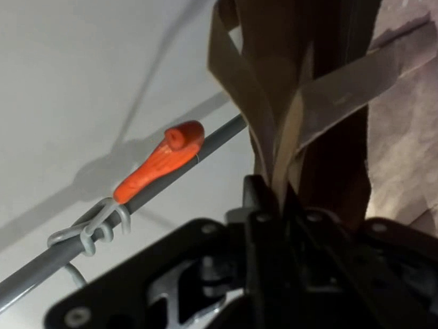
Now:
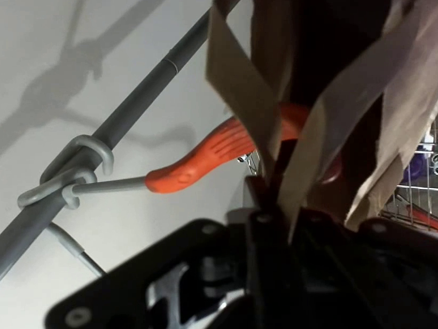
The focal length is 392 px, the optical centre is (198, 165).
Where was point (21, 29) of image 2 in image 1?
[83, 126]
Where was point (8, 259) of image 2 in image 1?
[28, 283]
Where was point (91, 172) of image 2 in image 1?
[110, 227]
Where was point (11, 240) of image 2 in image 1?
[34, 268]
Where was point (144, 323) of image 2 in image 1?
on the gripper
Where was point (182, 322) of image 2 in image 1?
on the gripper
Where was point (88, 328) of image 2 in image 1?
on the gripper
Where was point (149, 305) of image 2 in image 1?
on the gripper
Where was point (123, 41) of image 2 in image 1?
hidden
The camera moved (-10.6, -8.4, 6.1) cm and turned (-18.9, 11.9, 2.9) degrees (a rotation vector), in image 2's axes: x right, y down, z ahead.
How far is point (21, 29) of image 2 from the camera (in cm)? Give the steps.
Match in image 1: (83, 126)
Lens distortion: small
Corrected for the turn = (83, 126) rotated by (18.9, -11.9, -2.9) degrees = (-36, -16)
Disparity in x = -36 − 21 = -57 px
Pixels from centre = -36 − 198 = -234 px
Depth = (focal length × move right − pixels from centre × move ahead) / disparity = (392 × (-10.6) − (-234) × 6.1) / (-57) = (-4155.2 − (-1427.4)) / (-57) = -2727.8 / (-57) = 47.9 cm
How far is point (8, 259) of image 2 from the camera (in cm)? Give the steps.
Match in image 1: (28, 283)
Lens distortion: small
Corrected for the turn = (28, 283) rotated by (18.9, -11.9, -2.9) degrees = (-65, 167)
Disparity in y = 167 − 259 = -92 px
Pixels from centre = 167 − 165 = 2 px
Depth = (focal length × move down − pixels from centre × move ahead) / disparity = (392 × (-8.4) − 2 × 6.1) / (-92) = (-3292.8 − 12.2) / (-92) = -3305 / (-92) = 35.9 cm
